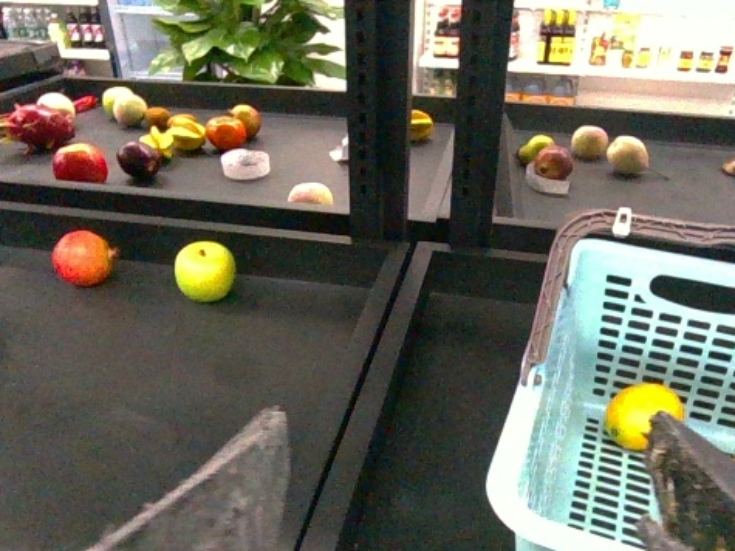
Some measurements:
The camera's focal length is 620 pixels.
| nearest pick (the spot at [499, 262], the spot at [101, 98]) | spot at [499, 262] |
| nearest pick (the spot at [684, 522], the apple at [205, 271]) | spot at [684, 522] |
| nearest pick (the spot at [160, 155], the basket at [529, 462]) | basket at [529, 462] |
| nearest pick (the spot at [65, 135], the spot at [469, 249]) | spot at [469, 249] |
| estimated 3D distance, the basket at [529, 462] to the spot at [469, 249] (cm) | 51.8 |
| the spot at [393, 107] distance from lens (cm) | 84.1 |
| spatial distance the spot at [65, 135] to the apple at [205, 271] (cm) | 88.2 |
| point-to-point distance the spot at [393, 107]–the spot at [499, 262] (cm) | 25.8 |
